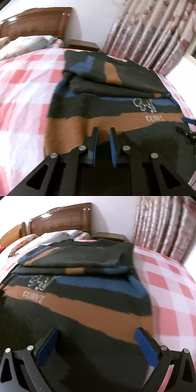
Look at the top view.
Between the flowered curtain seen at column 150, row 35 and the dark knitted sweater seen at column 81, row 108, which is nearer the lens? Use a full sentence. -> Of the flowered curtain seen at column 150, row 35 and the dark knitted sweater seen at column 81, row 108, the one nearer the lens is the dark knitted sweater.
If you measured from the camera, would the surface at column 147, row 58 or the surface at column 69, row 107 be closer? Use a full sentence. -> Weighing the surface at column 147, row 58 against the surface at column 69, row 107 for camera distance, the nearer is the surface at column 69, row 107.
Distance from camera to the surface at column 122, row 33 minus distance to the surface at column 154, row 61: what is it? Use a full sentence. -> The front-to-back separation from the surface at column 154, row 61 back to the surface at column 122, row 33 is 44.8 cm.
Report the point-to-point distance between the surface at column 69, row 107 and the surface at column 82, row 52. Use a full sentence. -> From the surface at column 69, row 107 to the surface at column 82, row 52 it is 25.4 cm.
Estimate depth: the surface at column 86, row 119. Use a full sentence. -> Seen from the camera, the surface at column 86, row 119 lies at a depth of 13.3 cm.
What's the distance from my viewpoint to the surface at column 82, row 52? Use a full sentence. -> In this image, the depth of the surface at column 82, row 52 is roughly 31.2 cm.
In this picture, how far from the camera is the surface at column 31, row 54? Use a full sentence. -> The camera is separated from the surface at column 31, row 54 by 24.5 cm.
